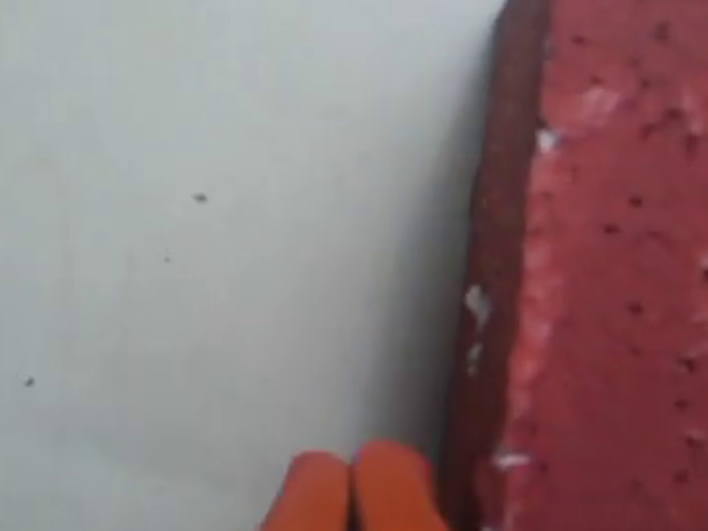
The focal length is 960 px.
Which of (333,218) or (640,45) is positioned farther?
(333,218)

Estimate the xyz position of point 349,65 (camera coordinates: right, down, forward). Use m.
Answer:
(-0.001, -0.031, 0.148)

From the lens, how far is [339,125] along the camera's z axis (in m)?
0.149

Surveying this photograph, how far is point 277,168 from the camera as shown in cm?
15.0

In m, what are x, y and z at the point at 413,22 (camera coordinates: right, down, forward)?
(0.009, -0.037, 0.147)

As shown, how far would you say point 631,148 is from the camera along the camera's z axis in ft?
0.362

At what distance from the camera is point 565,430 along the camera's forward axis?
0.109 m

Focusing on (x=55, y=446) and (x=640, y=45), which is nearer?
(x=640, y=45)

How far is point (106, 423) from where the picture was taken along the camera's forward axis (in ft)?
0.507

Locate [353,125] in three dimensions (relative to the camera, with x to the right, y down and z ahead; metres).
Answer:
(0.000, -0.022, 0.149)

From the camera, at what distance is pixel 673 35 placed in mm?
111

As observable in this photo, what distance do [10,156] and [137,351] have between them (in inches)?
1.42

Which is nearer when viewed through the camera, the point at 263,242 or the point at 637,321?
the point at 637,321

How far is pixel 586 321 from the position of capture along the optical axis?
109mm

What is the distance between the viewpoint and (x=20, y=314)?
0.153 m

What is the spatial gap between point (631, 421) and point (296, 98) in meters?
0.071

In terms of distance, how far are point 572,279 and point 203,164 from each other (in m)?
0.066

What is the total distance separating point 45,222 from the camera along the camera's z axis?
152mm

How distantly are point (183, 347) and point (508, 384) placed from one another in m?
0.062

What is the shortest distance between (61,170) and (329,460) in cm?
6.9

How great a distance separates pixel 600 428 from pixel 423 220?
0.168 ft
